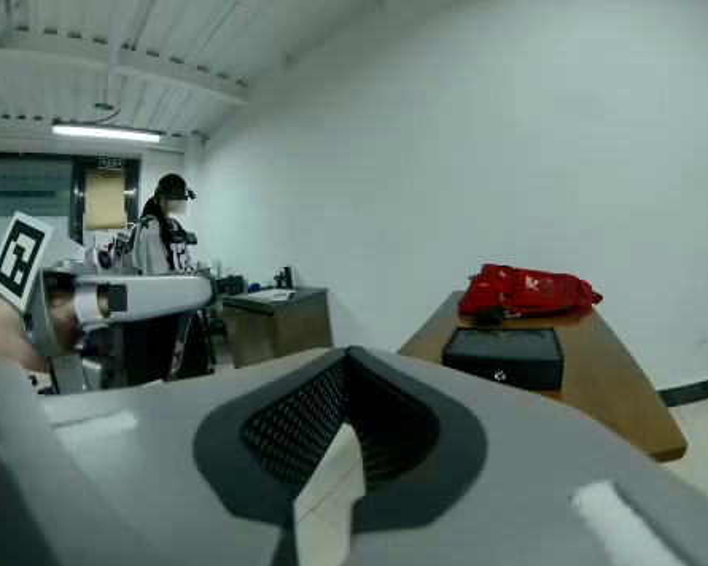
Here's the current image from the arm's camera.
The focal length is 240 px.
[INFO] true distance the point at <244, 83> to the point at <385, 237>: 8 ft
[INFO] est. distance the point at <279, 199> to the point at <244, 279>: 3 ft
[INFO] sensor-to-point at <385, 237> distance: 5 ft
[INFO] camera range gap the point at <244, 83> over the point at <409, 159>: 2 ft
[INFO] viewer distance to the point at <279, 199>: 6 ft
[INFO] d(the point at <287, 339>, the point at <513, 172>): 5 ft
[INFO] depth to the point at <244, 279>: 8 ft
